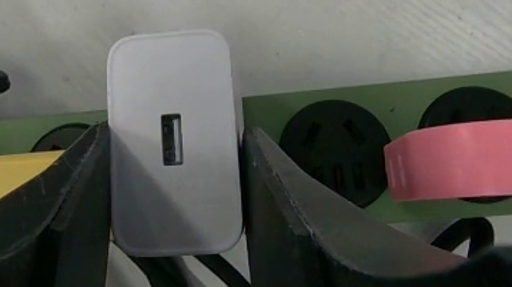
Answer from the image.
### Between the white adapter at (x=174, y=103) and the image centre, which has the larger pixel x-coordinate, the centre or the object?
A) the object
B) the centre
B)

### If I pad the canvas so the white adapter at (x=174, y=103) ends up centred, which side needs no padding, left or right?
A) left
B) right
B)

